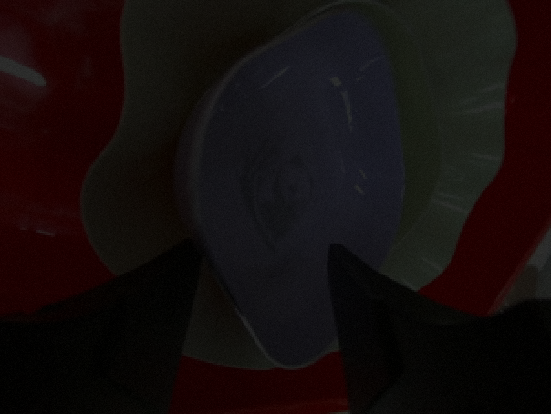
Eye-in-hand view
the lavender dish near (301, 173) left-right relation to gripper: Right
